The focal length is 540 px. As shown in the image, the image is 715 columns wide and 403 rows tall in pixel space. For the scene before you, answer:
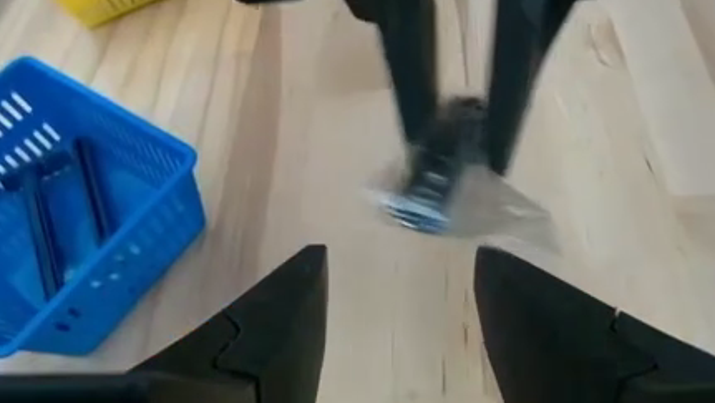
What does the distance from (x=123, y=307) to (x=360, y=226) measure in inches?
4.81

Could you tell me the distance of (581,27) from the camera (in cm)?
32.8

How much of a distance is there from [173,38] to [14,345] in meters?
0.248

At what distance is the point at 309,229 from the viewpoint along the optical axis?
0.280 meters

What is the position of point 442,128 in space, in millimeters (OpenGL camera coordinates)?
(21, 19, -135)

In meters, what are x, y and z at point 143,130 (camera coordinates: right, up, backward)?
(-0.103, 0.034, -0.256)

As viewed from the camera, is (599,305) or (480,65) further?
(480,65)

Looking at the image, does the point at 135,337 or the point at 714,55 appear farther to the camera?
the point at 714,55

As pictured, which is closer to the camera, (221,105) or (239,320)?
(239,320)

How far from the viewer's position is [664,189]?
262 millimetres

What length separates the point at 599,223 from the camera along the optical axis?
25.8cm

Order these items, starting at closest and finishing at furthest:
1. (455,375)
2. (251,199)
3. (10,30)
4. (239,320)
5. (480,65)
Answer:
(239,320) → (455,375) → (251,199) → (480,65) → (10,30)

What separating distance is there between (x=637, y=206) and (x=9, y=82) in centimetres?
34.4

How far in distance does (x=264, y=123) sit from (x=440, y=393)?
0.184m

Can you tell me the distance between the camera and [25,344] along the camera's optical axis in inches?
8.16

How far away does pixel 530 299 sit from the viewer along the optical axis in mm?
80

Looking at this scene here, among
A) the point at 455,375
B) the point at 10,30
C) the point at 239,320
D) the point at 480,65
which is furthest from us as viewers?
the point at 10,30

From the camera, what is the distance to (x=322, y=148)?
307mm

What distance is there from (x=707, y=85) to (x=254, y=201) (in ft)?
0.844

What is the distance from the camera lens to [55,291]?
0.883 ft

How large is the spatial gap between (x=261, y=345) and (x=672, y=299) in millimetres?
225

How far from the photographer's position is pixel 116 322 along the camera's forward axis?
0.264 metres

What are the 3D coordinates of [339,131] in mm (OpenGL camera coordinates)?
(-11, 41, -312)
